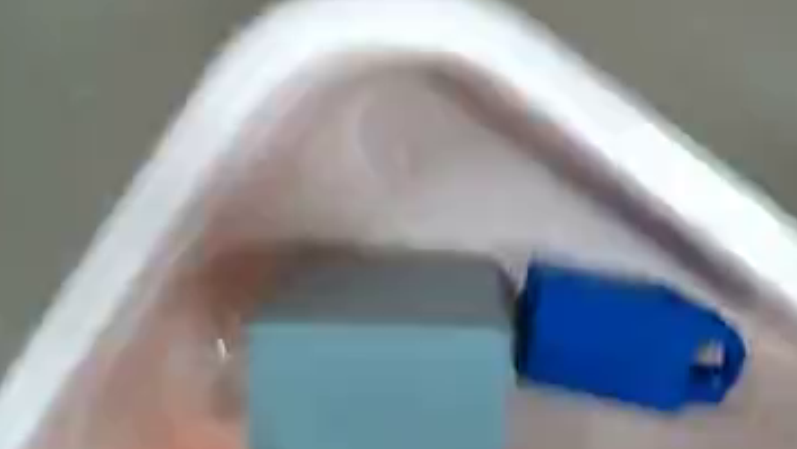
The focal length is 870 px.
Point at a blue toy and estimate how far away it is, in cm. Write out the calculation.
Pixel: (631, 342)
Endpoints: (615, 403), (644, 280)
Apparent span = √((644 − 615)² + (403 − 280)²) = 126 px
Real span ≈ 5.1 cm
Depth = focal length × real span ÷ apparent span = 870 × 5.1 ÷ 126 = 35.2 cm
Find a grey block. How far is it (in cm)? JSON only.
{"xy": [378, 391], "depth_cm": 27.9}
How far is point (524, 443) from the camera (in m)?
0.389
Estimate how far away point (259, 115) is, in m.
0.230
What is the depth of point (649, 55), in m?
0.367
